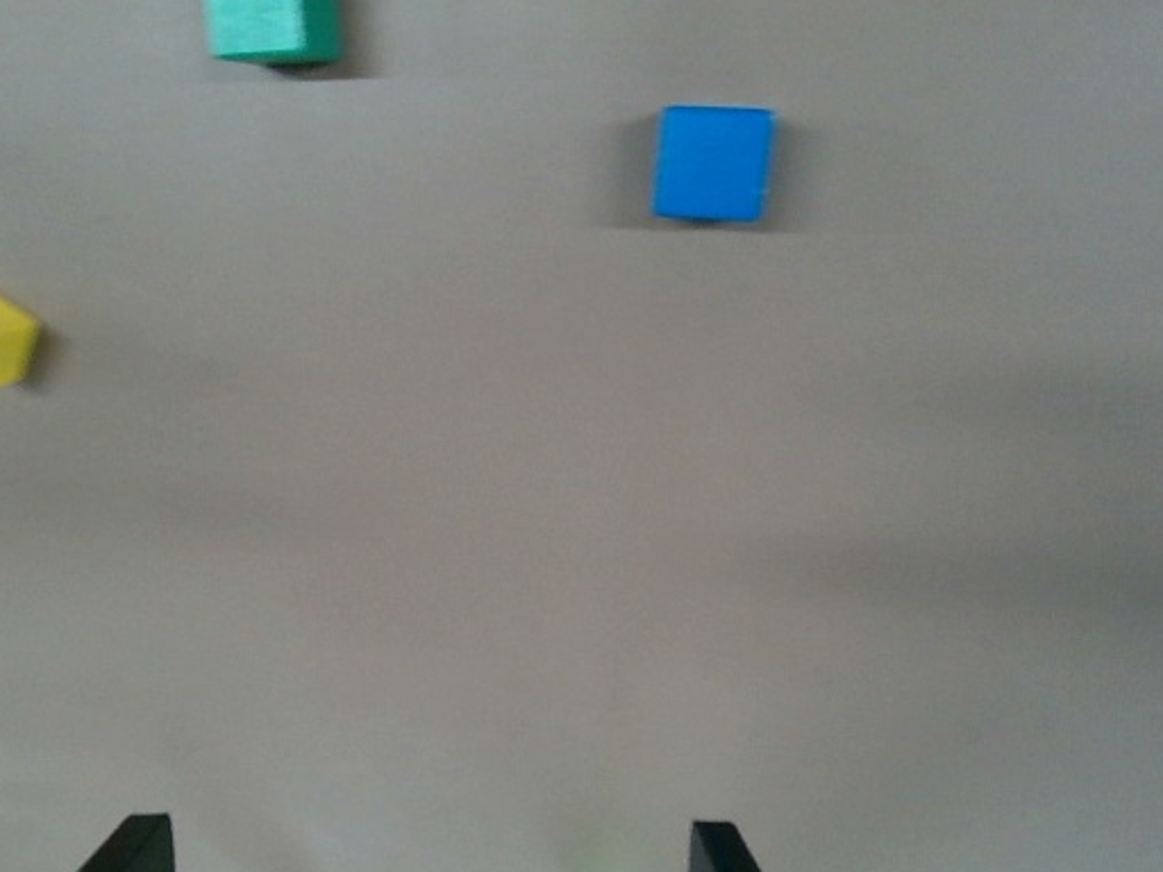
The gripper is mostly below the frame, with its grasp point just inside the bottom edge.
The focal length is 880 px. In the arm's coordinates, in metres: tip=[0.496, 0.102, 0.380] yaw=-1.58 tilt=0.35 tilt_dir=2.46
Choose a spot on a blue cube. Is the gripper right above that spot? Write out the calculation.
Blue cube: at (712, 169)
Spot straight below the gripper: (620, 379)
Error right in the image ~ 0.043 m
Error up in the image ~ 0.114 m
Image right, in the arm's axes = (cos(yaw), sin(yaw)) = (cos(-1.58), sin(-1.58)) = (-0.009, -1.000)
Image up, in the arm's axes = (-sin(yaw), cos(yaw)) = (1.000, -0.009)
Move = error right * image right + error up * image up = 0.043 * (-0.009, -1.000) + 0.114 * (1.000, -0.009) = (0.114, -0.044) m
Target = tip + move = (0.496, 0.102) + (0.114, -0.044) = (0.610, 0.058) m
Length of the move = sqrt(0.114**2 + (-0.044)**2) = 0.122 m
Lined up (within 0.02 m)? 0.122 >= 0.02, so no
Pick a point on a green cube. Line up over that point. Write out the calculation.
Green cube: at (262, 19)
Spot straight below the gripper: (620, 379)
Error right in the image ~ -0.179 m
Error up in the image ~ 0.186 m
Image right, in the arm's axes = (cos(yaw), sin(yaw)) = (cos(-1.58), sin(-1.58)) = (-0.009, -1.000)
Image up, in the arm's axes = (-sin(yaw), cos(yaw)) = (1.000, -0.009)
Move = error right * image right + error up * image up = -0.179 * (-0.009, -1.000) + 0.186 * (1.000, -0.009) = (0.188, 0.177) m
Target = tip + move = (0.496, 0.102) + (0.188, 0.177) = (0.684, 0.279) m
Length of the move = sqrt(0.188**2 + 0.177**2) = 0.258 m
Lined up before moving (within 0.02 m)? 0.258 >= 0.02, so no
